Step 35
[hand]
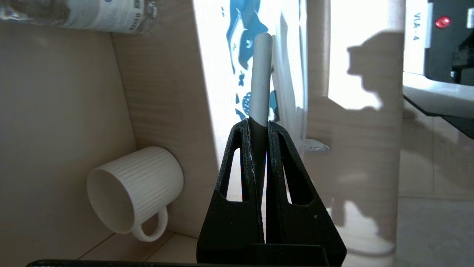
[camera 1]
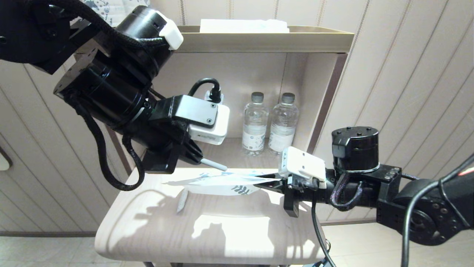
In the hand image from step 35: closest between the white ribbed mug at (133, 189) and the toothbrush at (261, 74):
the toothbrush
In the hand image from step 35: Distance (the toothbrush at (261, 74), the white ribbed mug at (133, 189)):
0.227 m
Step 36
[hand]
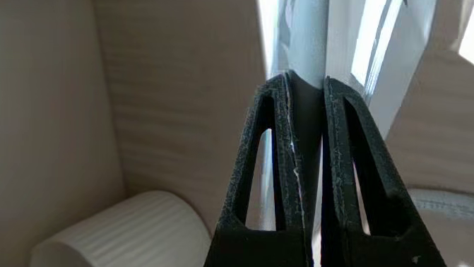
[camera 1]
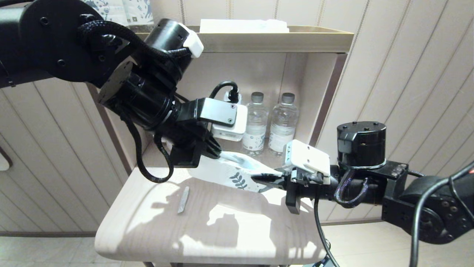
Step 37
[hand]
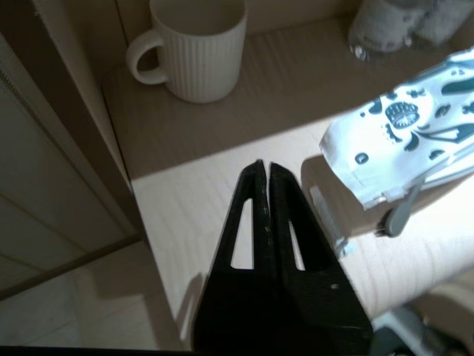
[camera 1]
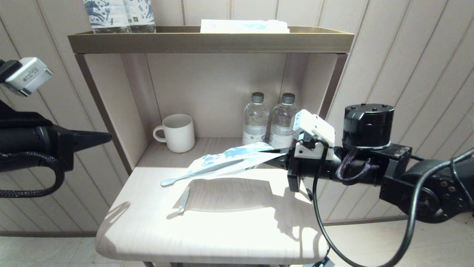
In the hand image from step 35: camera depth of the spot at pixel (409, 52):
0.595 m
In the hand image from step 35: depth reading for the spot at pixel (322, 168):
0.264 m
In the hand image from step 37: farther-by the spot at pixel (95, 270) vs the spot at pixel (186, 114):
0.643 m
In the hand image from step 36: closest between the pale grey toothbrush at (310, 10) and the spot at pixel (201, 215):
the pale grey toothbrush at (310, 10)
